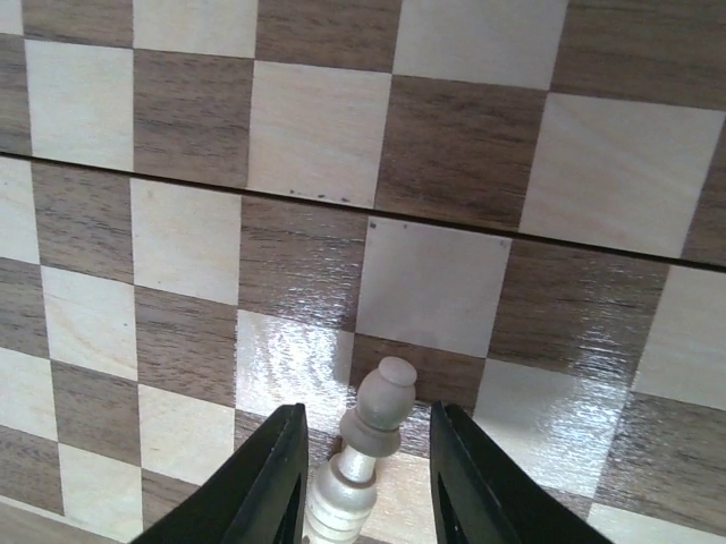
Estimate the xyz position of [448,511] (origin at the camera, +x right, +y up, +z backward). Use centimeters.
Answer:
(1.7, -4.7, -8.7)

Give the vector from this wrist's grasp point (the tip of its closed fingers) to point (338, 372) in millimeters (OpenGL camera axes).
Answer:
(-7, 9, -15)

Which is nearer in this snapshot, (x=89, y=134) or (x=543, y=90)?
(x=543, y=90)

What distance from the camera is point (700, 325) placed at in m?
0.09

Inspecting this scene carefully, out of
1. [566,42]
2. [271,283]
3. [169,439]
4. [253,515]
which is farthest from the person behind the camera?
[169,439]

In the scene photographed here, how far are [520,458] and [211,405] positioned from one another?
0.08 meters

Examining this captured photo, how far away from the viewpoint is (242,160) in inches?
4.02

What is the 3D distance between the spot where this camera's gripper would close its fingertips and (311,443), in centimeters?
2.9

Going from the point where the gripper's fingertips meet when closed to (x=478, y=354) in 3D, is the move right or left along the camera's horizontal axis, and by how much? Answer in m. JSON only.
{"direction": "right", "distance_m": 0.025}

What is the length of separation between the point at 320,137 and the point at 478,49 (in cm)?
3.6

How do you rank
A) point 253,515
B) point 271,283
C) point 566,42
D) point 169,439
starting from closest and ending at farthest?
1. point 253,515
2. point 566,42
3. point 271,283
4. point 169,439

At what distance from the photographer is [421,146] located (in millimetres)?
92

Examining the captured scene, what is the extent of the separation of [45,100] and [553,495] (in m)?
0.16

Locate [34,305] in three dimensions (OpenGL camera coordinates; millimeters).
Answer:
(-95, -10, -128)

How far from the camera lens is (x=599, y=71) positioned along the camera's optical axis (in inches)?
3.21

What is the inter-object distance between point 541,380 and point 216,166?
0.293 ft

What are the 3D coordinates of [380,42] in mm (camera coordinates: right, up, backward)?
(4, 47, -89)

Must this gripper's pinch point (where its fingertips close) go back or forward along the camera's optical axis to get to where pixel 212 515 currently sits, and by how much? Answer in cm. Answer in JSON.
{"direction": "back", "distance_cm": 4.0}

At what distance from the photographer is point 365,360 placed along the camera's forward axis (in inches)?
4.23

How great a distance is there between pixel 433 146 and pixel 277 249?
0.04 m

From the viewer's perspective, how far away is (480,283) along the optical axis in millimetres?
96

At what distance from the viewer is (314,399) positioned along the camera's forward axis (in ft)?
0.37

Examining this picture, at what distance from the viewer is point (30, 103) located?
111 mm

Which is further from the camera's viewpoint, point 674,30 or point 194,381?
point 194,381

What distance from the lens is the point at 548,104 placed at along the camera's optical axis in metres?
0.09

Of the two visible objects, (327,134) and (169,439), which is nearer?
(327,134)
